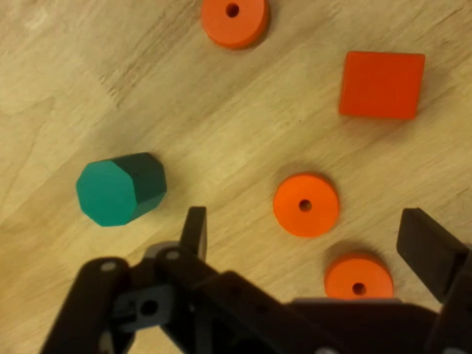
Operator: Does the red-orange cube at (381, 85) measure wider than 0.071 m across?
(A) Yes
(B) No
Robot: B
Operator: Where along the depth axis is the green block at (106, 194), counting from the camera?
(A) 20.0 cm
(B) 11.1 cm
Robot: A
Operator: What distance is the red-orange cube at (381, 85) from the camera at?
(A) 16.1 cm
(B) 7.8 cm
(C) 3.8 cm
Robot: A
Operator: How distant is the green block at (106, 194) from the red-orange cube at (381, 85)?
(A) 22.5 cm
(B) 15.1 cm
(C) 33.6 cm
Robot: B
